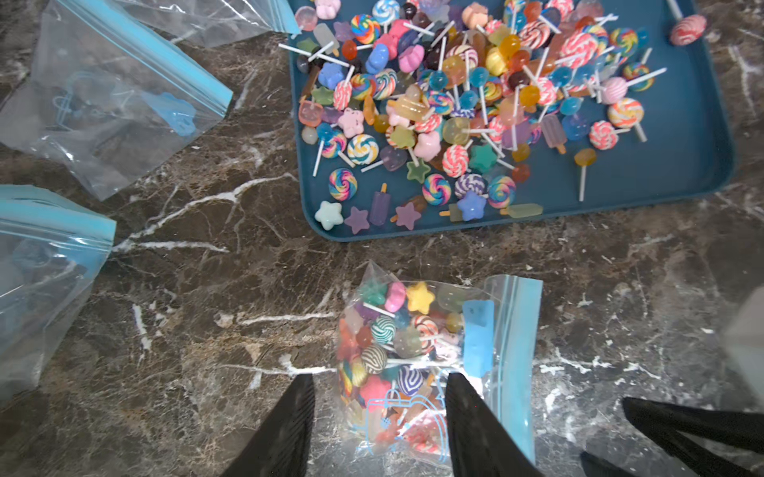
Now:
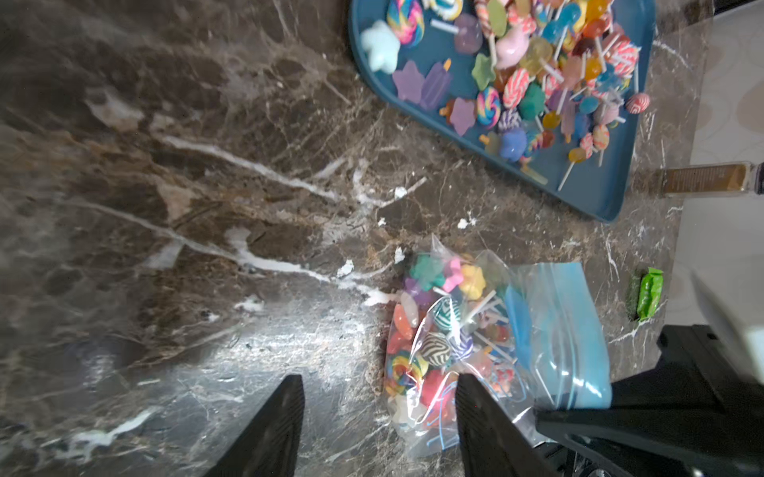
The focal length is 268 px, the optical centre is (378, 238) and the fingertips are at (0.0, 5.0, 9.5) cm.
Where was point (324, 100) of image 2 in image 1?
[310, 260]
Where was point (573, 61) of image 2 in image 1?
[510, 99]
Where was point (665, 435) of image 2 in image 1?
out of view
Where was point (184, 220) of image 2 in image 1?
[259, 359]
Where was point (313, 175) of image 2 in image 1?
[317, 307]
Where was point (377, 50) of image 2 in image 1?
[324, 219]
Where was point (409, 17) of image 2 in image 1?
[343, 183]
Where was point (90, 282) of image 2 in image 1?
[230, 402]
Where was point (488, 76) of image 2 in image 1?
[422, 172]
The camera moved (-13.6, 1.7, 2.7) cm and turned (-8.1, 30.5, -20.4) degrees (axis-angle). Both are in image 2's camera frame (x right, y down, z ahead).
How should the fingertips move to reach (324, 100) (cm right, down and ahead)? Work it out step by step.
In image 1: (310, 260)
Lens distortion: small
Without the rotation = (310, 260) rotated by (8.1, -30.5, 20.4) degrees = (118, 156)
Disparity in x = 118 - 324 = -206 px
Pixels from centre = 118 - 378 = -260 px
Depth = (focal length * move right - pixels from centre * move ahead) / disparity = (268 * (-13.6) - (-260) * 2.7) / (-206) = (-3644.8 - (-702)) / (-206) = -2942.8 / (-206) = 14.3 cm
Right of the camera: about -2.8 cm
Down from the camera: about -6.9 cm
Offset = (right, down, depth) - fingertips = (-2.8, -6.9, 14.3) - (0.0, 5.0, 9.5) = (-2.8, -11.9, 4.8) cm
Between the fingers? no
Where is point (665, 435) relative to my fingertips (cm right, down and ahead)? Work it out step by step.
In image 1: out of view, so can't triangulate
Estimated depth: about 12.6 cm
Right of the camera: about 13.6 cm
Down from the camera: about 8.7 cm
Offset = (right, down, depth) - fingertips = (13.6, 8.7, 12.6) - (0.0, 5.0, 9.5) = (13.6, 3.7, 3.1) cm
Between the fingers? no
